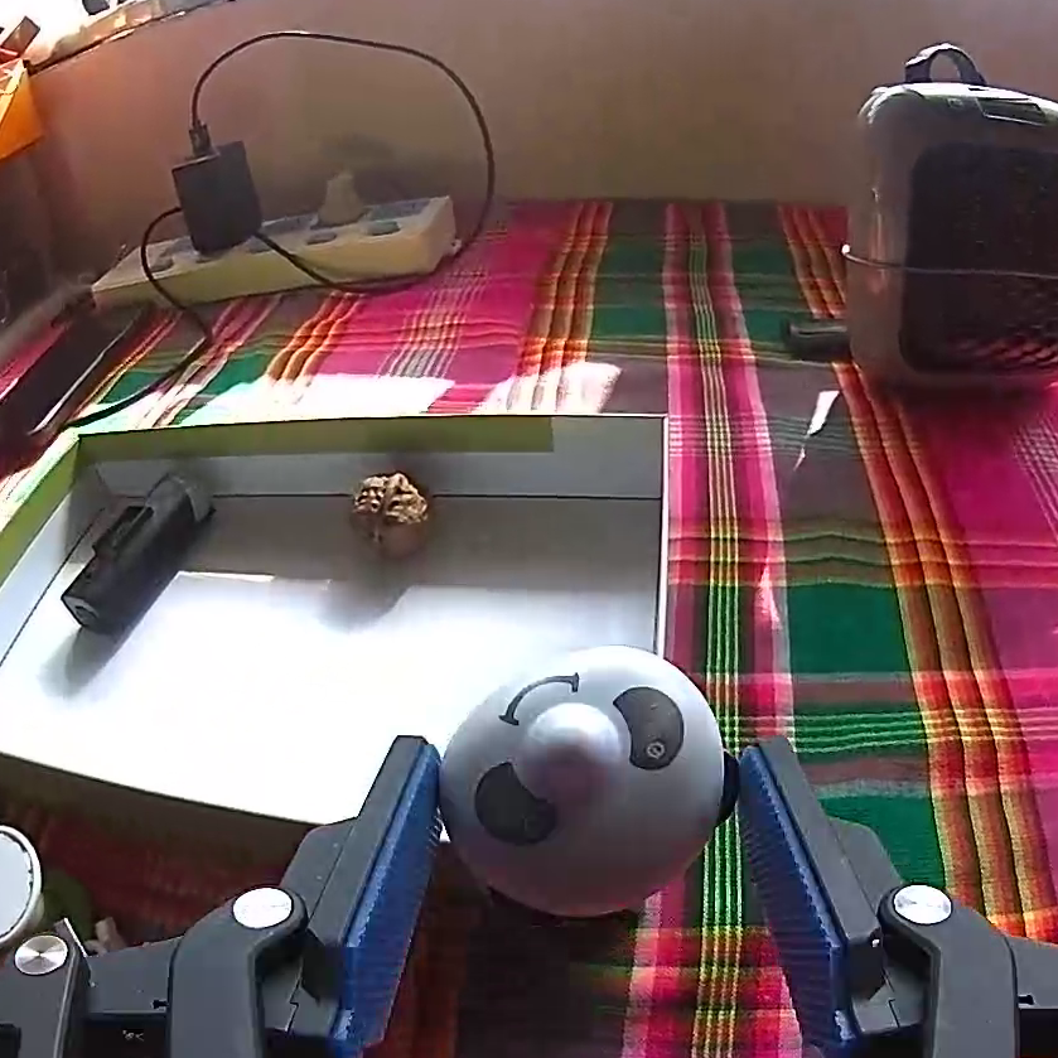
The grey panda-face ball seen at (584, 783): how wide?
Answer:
It's about 1.8 inches across.
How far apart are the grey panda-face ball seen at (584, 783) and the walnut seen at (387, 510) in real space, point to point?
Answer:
roughly 6.2 inches
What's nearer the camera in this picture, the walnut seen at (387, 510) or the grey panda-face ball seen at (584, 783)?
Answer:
It looks like the grey panda-face ball is nearer.
